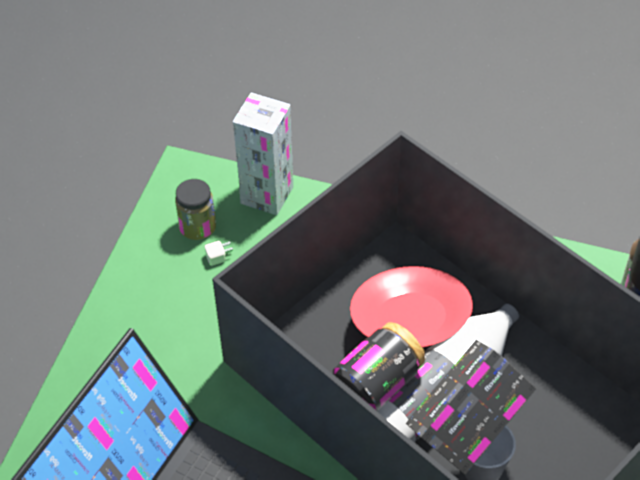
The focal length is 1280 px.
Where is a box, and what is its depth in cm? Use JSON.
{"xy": [264, 153], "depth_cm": 206.5}
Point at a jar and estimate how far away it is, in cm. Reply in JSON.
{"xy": [195, 209], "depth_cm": 208.5}
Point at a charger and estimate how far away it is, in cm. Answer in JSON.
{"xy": [216, 252], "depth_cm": 210.2}
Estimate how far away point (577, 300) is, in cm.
191.0
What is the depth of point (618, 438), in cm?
191.1
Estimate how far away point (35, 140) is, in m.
3.11
